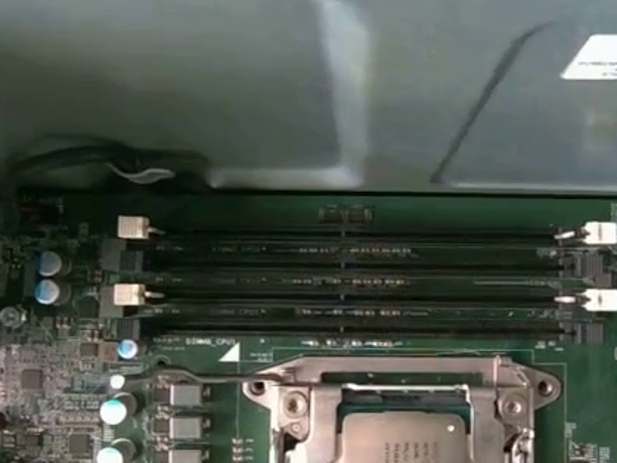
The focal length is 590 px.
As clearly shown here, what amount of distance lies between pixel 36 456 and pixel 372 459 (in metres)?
0.110

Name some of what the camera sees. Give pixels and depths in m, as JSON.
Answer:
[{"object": "flat cpu cover", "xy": [402, 453], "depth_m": 0.175}]

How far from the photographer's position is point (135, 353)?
0.186 meters

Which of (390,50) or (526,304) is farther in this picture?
(526,304)

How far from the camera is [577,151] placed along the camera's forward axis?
140 mm

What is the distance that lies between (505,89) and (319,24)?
36mm

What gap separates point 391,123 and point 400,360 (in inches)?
3.58

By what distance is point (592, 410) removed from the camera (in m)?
0.179

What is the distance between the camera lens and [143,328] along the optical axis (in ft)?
0.588

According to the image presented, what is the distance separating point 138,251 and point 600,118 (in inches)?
5.15

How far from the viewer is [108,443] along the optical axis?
7.57 inches

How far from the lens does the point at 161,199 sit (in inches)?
7.87

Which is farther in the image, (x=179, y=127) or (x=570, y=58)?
(x=179, y=127)

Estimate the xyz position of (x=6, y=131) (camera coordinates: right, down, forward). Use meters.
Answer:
(-0.073, -0.024, 0.150)

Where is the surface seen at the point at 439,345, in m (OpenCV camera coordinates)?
(0.042, 0.037, 0.185)

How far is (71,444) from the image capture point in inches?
7.58

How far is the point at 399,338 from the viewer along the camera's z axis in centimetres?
18.6

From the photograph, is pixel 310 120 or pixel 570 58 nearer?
pixel 570 58
